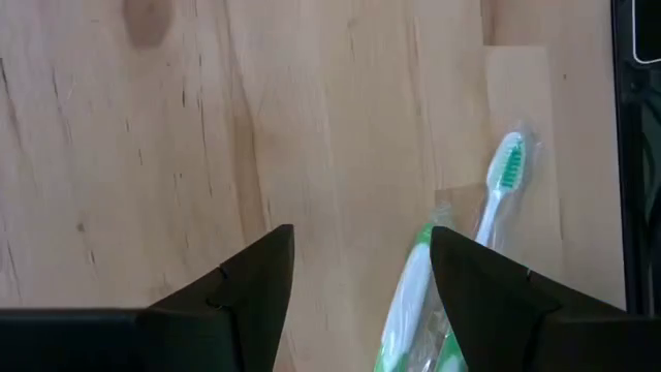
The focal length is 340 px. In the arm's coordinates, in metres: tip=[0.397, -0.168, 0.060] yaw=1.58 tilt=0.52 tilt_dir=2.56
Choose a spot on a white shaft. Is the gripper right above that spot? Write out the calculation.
White shaft: pixel (494, 199)
Where the gripper would land: (323, 238)
Error right in the picture ≈ 0.094 m
Error up in the picture ≈ 0.019 m
Picture right, in the arm's axes = (cos(yaw), sin(yaw)) = (cos(1.58), sin(1.58)) = (-0.009, 1.000)
Picture up, in the arm's axes = (-sin(yaw), cos(yaw)) = (-1.000, -0.009)
Move = error right × picture right + error up × picture up = 0.094 × (-0.009, 1.000) + 0.019 × (-1.000, -0.009) = (-0.020, 0.094) m
Goal = tip + move = (0.397, -0.168) + (-0.020, 0.094) = (0.377, -0.074) m
Distance to move = √((-0.020)² + 0.094²) = 0.096 m
Lined up (within 0.02 m)? 0.096 ≥ 0.02, so no
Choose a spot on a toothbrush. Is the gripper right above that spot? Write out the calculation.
Toothbrush: pixel (508, 161)
Where the gripper would land: (323, 238)
Error right in the picture ≈ 0.102 m
Error up in the picture ≈ 0.040 m
Picture right, in the arm's axes = (cos(yaw), sin(yaw)) = (cos(1.58), sin(1.58)) = (-0.009, 1.000)
Picture up, in the arm's axes = (-sin(yaw), cos(yaw)) = (-1.000, -0.009)
Move = error right × picture right + error up × picture up = 0.102 × (-0.009, 1.000) + 0.040 × (-1.000, -0.009) = (-0.041, 0.102) m
Goal = tip + move = (0.397, -0.168) + (-0.041, 0.102) = (0.356, -0.066) m
Distance to move = √((-0.041)² + 0.102²) = 0.110 m
Lined up (within 0.02 m)? 0.110 ≥ 0.02, so no
